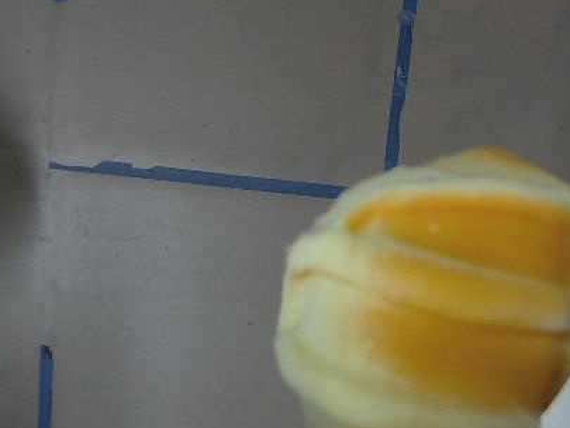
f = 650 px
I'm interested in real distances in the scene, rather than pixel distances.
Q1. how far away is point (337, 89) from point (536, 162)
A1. 160 mm

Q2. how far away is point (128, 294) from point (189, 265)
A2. 52 mm

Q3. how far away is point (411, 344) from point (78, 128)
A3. 435 mm

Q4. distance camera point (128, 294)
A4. 514 mm

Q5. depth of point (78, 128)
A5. 492 mm

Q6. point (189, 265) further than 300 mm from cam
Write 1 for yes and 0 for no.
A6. 1

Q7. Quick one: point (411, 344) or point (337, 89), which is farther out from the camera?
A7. point (337, 89)

